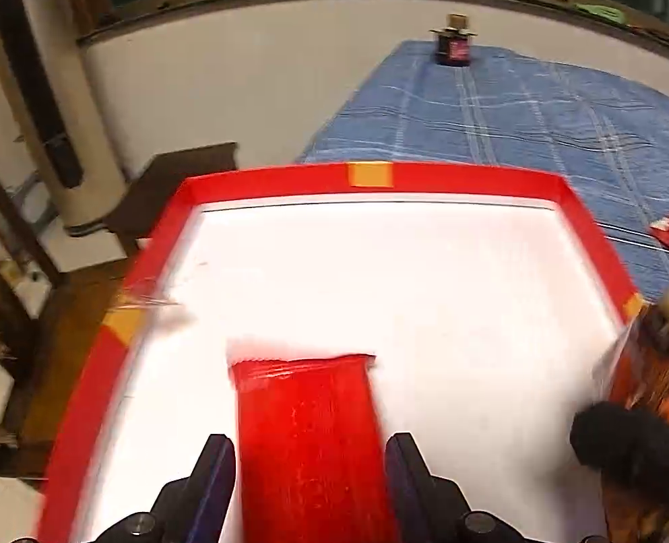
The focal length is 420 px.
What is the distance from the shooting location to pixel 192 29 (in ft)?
4.580

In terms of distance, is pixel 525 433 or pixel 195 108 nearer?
pixel 525 433

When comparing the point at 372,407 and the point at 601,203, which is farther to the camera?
the point at 601,203

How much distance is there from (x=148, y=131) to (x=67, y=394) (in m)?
1.611

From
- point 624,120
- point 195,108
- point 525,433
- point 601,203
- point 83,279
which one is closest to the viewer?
point 525,433

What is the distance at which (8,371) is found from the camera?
1.560 feet

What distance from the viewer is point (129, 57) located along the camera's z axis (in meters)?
1.506

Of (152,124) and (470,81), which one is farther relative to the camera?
(152,124)

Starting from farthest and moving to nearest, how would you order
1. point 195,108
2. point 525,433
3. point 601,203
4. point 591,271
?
1. point 195,108
2. point 601,203
3. point 591,271
4. point 525,433

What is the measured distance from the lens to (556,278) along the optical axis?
8.48 inches

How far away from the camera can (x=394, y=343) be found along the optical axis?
18.7 cm

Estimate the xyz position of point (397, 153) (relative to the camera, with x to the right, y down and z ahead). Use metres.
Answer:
(0.054, -0.101, 0.340)

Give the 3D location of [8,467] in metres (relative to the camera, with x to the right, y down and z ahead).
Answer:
(-0.463, 0.259, 0.402)

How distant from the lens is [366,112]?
16.39 inches

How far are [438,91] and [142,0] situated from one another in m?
1.646

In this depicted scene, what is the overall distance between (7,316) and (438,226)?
61.4 centimetres

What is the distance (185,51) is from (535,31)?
132.0 cm

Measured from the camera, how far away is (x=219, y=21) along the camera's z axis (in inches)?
53.68

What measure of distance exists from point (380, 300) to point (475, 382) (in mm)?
64

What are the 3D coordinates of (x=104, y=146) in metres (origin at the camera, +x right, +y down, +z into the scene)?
(-1.034, -0.615, 1.649)

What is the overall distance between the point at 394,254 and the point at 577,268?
0.374ft

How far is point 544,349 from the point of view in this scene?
0.589ft

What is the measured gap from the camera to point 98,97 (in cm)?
165.9
